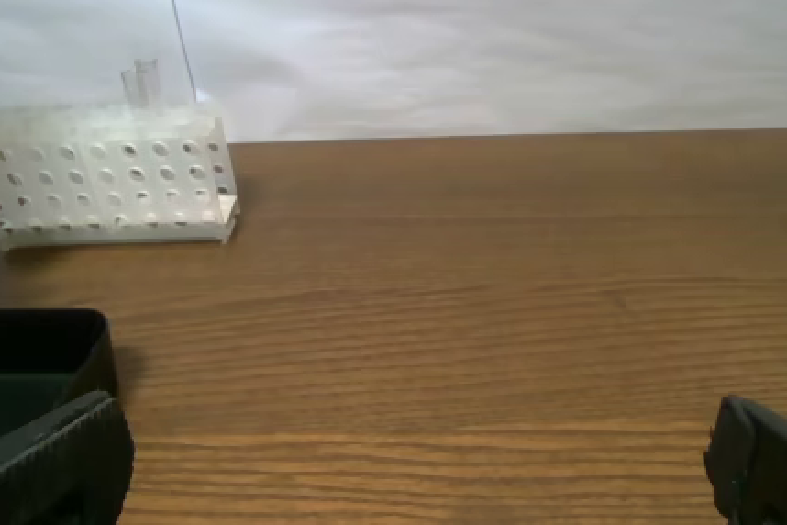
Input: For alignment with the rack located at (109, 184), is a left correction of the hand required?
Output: Yes
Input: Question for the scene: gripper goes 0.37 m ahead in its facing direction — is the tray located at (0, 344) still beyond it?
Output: No
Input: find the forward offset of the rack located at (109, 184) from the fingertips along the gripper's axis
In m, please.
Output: Roughly 0.309 m ahead of the tips.
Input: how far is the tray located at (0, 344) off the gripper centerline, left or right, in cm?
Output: From here, 24.8 cm to the left.
